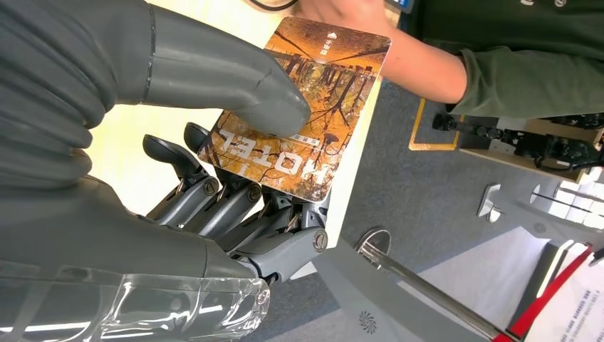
Question: If I'm looking through this camera, how far away is the surface at x=339, y=16? No need to be exact.
Answer: 0.31 m

